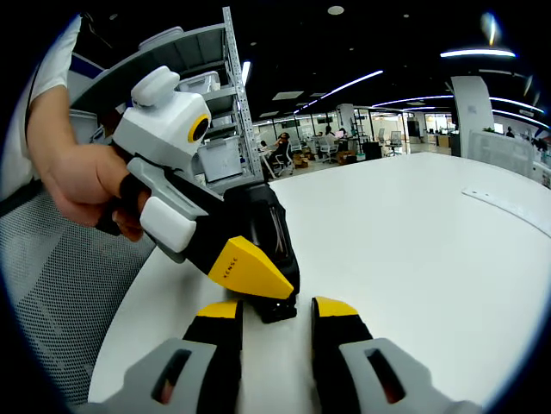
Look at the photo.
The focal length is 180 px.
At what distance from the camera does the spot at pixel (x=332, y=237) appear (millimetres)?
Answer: 205 mm
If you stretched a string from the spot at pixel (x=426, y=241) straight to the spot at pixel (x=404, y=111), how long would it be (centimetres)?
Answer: 701.3 cm
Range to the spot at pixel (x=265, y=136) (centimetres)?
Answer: 526.9 cm
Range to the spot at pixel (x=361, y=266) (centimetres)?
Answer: 14.9 cm
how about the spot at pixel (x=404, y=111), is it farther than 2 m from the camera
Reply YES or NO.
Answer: YES
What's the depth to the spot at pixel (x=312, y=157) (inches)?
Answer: 200.5 in
